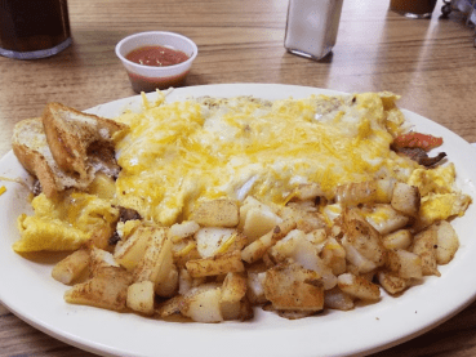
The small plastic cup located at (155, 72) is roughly 58 mm across.
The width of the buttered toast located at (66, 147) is 60 mm.
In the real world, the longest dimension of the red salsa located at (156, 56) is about 51 mm.
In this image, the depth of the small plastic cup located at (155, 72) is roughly 527 mm.
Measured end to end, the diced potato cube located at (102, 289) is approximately 34 mm.
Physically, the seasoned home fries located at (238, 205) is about 251 mm in length.
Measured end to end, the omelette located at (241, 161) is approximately 264 mm.
